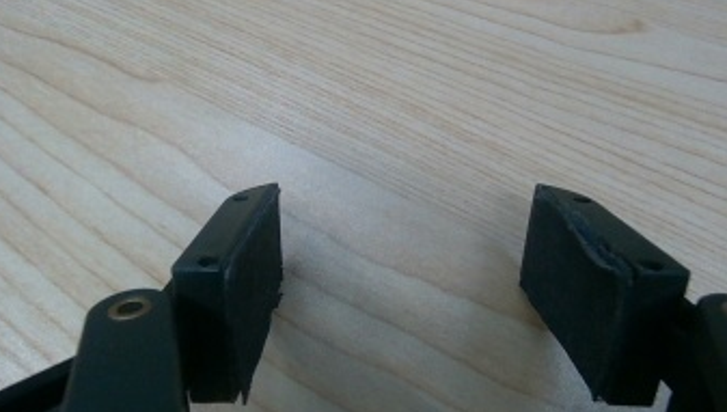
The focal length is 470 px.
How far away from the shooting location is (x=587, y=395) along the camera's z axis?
9.6 centimetres

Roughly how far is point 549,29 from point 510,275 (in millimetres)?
86

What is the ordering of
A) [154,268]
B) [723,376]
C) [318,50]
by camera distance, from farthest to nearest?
[318,50], [154,268], [723,376]

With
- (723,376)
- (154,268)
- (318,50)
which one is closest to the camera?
(723,376)

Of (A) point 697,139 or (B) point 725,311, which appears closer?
(B) point 725,311

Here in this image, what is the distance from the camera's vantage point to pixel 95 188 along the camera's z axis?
12.0 centimetres

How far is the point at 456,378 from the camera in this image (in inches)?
3.86

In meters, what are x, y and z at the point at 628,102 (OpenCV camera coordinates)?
(0.076, -0.030, 0.134)

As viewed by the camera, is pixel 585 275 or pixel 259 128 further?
pixel 259 128

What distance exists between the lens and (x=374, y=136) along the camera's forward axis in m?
0.13

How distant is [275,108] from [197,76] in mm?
28

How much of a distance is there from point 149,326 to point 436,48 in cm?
11.7

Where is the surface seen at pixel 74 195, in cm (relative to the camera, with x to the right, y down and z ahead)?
(-7.4, -0.3, 11.9)

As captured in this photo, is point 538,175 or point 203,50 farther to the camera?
point 203,50

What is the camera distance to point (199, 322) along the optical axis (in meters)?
0.07

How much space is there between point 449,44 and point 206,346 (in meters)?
0.12

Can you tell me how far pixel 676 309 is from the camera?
0.216 feet

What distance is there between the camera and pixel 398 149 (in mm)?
126

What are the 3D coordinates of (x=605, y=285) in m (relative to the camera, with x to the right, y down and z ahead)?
(0.035, 0.012, 0.068)

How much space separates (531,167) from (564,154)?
10 millimetres

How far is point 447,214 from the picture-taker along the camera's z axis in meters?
0.12

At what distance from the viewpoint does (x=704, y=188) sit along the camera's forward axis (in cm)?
12.0

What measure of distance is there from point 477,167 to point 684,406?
72 mm
